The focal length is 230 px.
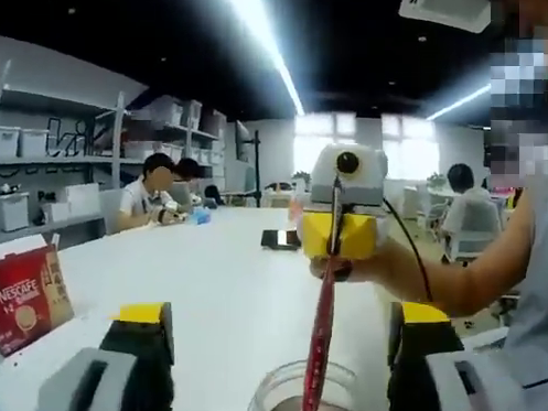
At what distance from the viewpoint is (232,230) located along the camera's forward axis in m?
1.174

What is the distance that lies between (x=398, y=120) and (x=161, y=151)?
480.7 cm

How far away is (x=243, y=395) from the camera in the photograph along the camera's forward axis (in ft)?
0.772

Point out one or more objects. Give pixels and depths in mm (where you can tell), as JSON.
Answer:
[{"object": "dark phone", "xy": [278, 239], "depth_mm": 895}, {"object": "white table", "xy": [230, 273], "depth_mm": 659}, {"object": "long red coffee stick pouch", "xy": [322, 328]}, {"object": "red Nescafe box", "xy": [21, 301]}]

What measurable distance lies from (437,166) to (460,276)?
5.363 meters

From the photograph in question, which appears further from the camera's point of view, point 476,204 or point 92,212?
point 92,212

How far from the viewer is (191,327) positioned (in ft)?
1.270

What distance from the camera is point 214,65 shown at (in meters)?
2.930

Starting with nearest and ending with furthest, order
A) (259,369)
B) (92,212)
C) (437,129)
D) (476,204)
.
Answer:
(259,369) < (476,204) < (92,212) < (437,129)

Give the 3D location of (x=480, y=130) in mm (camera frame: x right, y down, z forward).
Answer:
(5109, -1849, 3875)

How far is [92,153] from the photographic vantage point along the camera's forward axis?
2145mm

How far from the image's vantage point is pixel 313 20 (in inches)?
76.50

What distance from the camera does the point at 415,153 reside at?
14.694ft

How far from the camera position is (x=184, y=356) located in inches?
11.98

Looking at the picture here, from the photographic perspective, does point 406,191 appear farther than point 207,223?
Yes

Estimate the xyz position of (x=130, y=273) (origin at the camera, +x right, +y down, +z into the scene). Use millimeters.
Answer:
(-444, 211, 600)

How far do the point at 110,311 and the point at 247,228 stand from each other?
34.52 inches

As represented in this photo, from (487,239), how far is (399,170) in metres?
3.828
